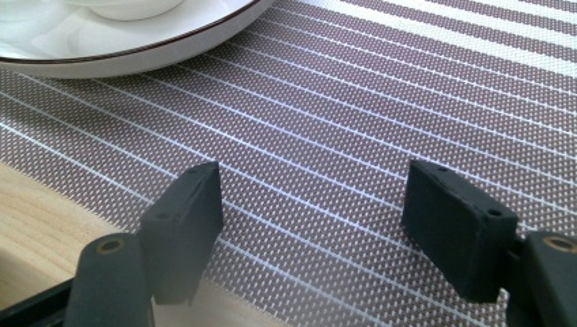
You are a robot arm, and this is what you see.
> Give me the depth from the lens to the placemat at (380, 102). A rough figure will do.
The placemat at (380, 102) sits about 0.13 m away.
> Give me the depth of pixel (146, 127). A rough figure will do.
It's 0.13 m away.
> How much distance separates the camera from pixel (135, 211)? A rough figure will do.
Roughly 0.11 m from the viewpoint.
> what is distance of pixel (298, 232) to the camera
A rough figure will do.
It's 0.10 m away.
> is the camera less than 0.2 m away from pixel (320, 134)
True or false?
true
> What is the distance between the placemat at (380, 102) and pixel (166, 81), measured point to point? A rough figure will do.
Roughly 0.10 m in a straight line.
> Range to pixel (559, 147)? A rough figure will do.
It's roughly 0.12 m from the lens.
